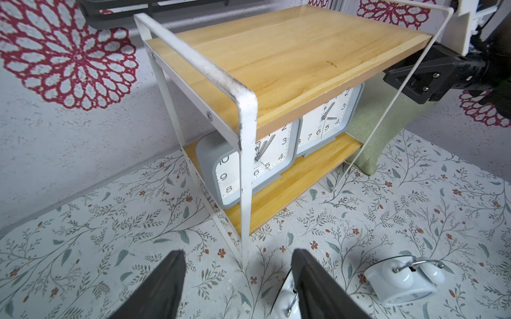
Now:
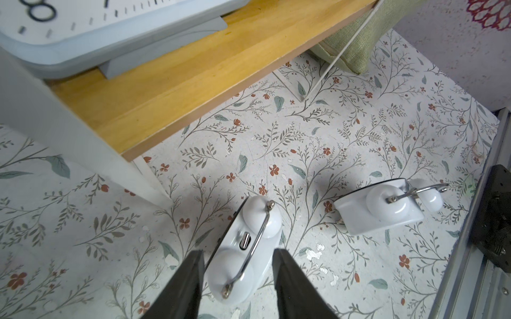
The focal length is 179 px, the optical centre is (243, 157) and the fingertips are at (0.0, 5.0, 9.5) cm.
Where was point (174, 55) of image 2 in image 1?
[261, 192]
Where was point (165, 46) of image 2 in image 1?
[258, 190]
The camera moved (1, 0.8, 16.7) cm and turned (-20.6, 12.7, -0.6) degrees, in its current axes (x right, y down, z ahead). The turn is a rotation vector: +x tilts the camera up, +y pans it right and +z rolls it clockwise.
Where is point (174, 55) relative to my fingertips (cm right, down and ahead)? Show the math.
In image 1: (261, 192)
Lens distortion: small, but non-square pixels can throw off triangulation
Estimated depth ≈ 10.7 cm
Right of the camera ≈ -4.1 cm
Down from the camera ≈ -5.8 cm
Offset = (right, down, depth) - fingertips = (-4.1, -5.8, 10.7) - (0.0, 5.0, 9.5) = (-4.1, -10.8, 1.2) cm
Would the fingertips close on that exact spot? no
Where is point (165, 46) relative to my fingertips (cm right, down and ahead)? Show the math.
In image 1: (258, 190)
Lens distortion: small, but non-square pixels can throw off triangulation
Estimated depth ≈ 10.1 cm
Right of the camera ≈ -4.3 cm
Down from the camera ≈ -5.9 cm
Offset = (right, down, depth) - fingertips = (-4.3, -5.9, 10.1) - (0.0, 5.0, 9.5) = (-4.3, -10.9, 0.6) cm
Would the fingertips close on that exact spot? no
